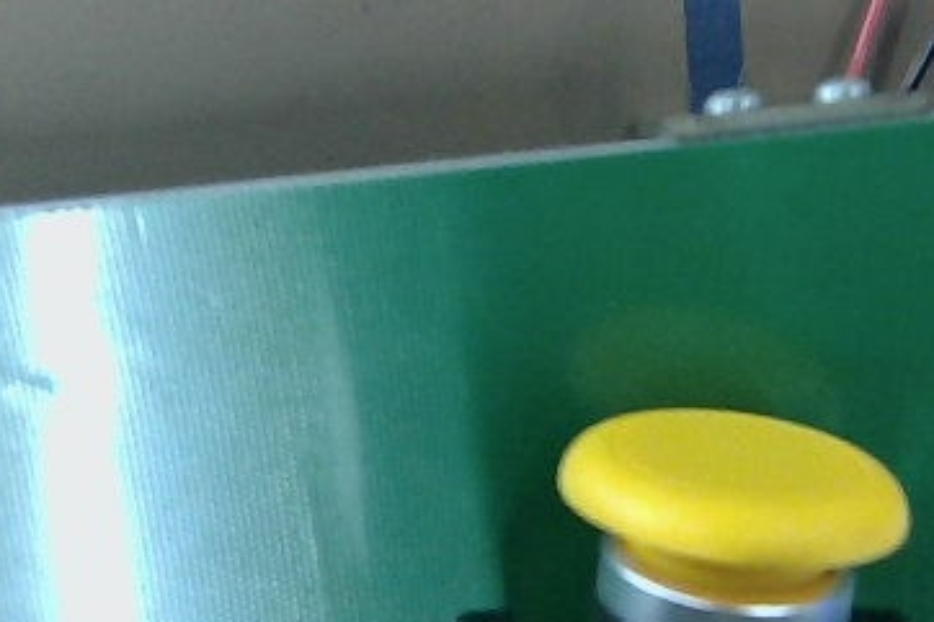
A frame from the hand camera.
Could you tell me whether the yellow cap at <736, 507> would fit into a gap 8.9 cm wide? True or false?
True.
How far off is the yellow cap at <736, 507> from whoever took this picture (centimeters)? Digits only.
13
